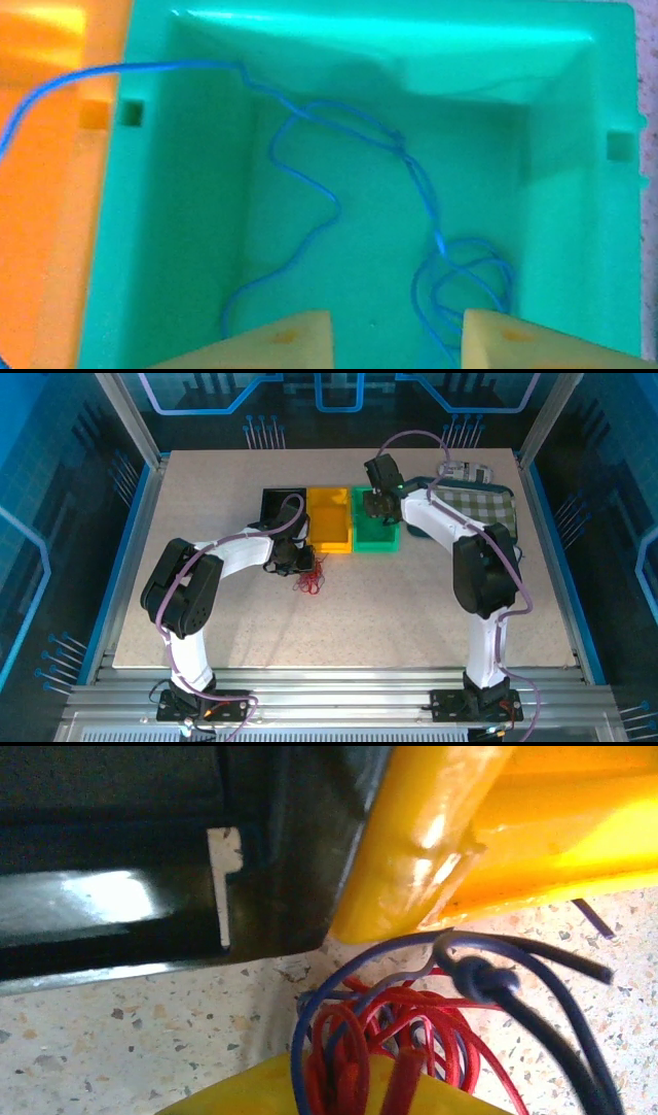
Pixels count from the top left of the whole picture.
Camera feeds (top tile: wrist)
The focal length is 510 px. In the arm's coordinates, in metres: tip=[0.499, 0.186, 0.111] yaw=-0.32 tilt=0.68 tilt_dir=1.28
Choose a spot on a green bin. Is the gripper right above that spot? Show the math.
Green bin: pixel (362, 4)
Spot straight below the gripper: (401, 299)
Offset right in the image ≈ -0.007 m
Offset up in the image ≈ 0.072 m
Image right, in the arm's axes = (cos(yaw), sin(yaw)) = (cos(-0.32), sin(-0.32)) = (0.949, -0.315)
Image up, in the arm's axes = (-sin(yaw), cos(yaw)) = (0.315, 0.949)
Move = offset right × image right + offset up × image up = -0.007 × (0.949, -0.315) + 0.072 × (0.315, 0.949) = (0.016, 0.071) m
New position = tip + move = (0.499, 0.186) + (0.016, 0.071) = (0.515, 0.257) m
Length of the move = √(0.016² + 0.071²) = 0.073 m
Lined up (within 0.02 m)? 0.073 ≥ 0.02, so no
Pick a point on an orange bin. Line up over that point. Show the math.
Orange bin: pixel (35, 167)
Spot straight below the gripper: (401, 299)
Offset right in the image ≈ -0.139 m
Offset up in the image ≈ 0.049 m
Image right, in the arm's axes = (cos(yaw), sin(yaw)) = (cos(-0.32), sin(-0.32)) = (0.949, -0.315)
Image up, in the arm's axes = (-sin(yaw), cos(yaw)) = (0.315, 0.949)
Move = offset right × image right + offset up × image up = -0.139 × (0.949, -0.315) + 0.049 × (0.315, 0.949) = (-0.116, 0.090) m
New position = tip + move = (0.499, 0.186) + (-0.116, 0.090) = (0.383, 0.276) m
Length of the move = √((-0.116)² + 0.090²) = 0.147 m
Lined up before the move (within 0.02 m)? 0.147 ≥ 0.02, so no
